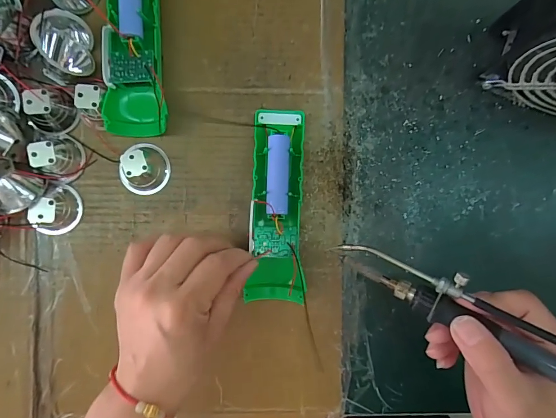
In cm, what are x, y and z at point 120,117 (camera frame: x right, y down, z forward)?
(-12.8, -7.4, 28.7)

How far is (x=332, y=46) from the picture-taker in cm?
30.2

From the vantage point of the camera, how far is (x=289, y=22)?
0.984ft

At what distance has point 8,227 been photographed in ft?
0.971

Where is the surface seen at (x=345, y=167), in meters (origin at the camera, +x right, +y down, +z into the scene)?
(0.060, -0.037, 0.314)

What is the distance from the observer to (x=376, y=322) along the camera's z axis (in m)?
0.325

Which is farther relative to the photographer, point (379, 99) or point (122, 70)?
point (379, 99)

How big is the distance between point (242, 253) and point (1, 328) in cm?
22.0

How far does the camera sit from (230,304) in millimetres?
248

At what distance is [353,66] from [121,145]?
21.3 cm

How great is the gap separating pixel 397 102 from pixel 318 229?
0.435 feet

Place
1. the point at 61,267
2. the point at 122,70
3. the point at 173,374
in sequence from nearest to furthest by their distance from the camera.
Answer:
1. the point at 173,374
2. the point at 122,70
3. the point at 61,267

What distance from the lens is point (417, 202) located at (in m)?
0.320

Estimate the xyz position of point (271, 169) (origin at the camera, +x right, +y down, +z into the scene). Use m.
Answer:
(-0.005, -0.032, 0.285)

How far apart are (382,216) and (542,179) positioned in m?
0.145

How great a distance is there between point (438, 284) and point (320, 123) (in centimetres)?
16.2

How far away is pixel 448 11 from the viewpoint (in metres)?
0.303

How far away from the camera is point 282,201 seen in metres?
0.286

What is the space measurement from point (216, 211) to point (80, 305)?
145mm

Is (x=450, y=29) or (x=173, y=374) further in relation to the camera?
(x=450, y=29)

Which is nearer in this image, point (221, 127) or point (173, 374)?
point (173, 374)

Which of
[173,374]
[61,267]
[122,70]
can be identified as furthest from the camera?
[61,267]

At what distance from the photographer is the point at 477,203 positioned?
319mm
